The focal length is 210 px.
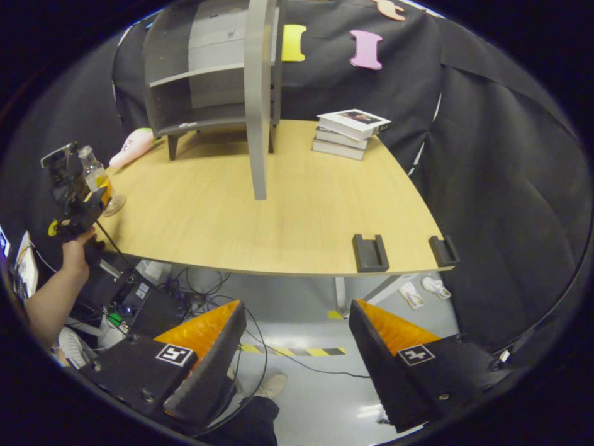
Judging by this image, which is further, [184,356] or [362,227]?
[362,227]

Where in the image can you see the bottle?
(95, 176)

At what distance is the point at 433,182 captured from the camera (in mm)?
866

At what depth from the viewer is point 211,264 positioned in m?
0.30

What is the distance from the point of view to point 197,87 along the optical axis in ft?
1.71

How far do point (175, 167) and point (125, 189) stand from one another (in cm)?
18.1

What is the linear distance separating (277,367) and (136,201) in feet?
3.19

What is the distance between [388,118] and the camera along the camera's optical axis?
2.568 feet

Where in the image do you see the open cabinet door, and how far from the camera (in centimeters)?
(258, 111), 14.5 centimeters

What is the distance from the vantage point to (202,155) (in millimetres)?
535

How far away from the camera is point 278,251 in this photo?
0.33 metres

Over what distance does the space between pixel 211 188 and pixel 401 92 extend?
0.94 m

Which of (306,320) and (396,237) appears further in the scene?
(306,320)

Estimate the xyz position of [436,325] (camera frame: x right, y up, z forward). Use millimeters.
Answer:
(867, -707, 867)

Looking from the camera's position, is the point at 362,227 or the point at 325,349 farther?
the point at 325,349

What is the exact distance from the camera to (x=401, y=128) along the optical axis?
814mm

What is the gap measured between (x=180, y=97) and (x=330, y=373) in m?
1.48

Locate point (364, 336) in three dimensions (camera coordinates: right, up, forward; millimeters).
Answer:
(43, -80, 103)

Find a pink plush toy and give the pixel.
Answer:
(131, 147)

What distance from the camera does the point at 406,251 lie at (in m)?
0.34

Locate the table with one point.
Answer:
[282,211]
